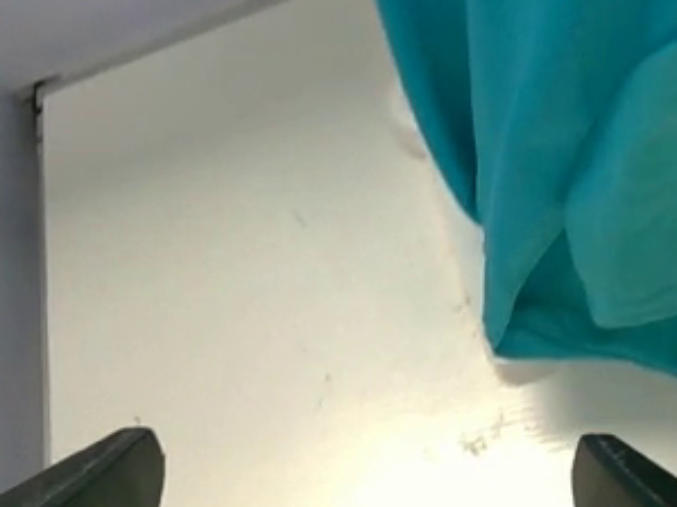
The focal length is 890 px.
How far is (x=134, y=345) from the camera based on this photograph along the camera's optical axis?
1.952 ft

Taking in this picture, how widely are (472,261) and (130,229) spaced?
0.837 feet

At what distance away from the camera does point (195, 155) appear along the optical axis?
654 millimetres

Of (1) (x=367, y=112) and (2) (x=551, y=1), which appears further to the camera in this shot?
(1) (x=367, y=112)

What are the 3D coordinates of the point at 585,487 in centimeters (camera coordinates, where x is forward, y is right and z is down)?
(13.4, 3.9, 3.7)

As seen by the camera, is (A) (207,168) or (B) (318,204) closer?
(B) (318,204)

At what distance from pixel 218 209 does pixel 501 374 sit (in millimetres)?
239

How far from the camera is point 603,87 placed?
23.6 centimetres

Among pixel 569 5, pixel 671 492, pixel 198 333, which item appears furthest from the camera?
pixel 198 333

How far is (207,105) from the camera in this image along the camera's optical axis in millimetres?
673

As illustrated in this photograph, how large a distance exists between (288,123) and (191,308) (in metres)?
0.148

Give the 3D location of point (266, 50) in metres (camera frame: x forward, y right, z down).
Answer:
(0.677, -0.052, -0.148)

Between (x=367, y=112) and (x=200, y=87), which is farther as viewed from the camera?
(x=200, y=87)

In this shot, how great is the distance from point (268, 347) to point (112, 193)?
0.193m

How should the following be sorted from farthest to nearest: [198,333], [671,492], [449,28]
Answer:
[198,333]
[449,28]
[671,492]

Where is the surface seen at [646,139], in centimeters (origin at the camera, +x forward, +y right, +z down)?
(23.0, 8.1, -3.0)

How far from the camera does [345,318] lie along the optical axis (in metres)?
0.546

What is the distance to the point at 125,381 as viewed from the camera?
23.04 inches

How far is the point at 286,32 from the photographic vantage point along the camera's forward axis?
0.678 meters

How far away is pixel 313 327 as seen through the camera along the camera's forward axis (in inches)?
21.72

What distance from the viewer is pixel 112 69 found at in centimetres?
73.2

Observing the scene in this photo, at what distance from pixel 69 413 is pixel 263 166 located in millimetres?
212

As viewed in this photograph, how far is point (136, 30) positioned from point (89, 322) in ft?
0.830
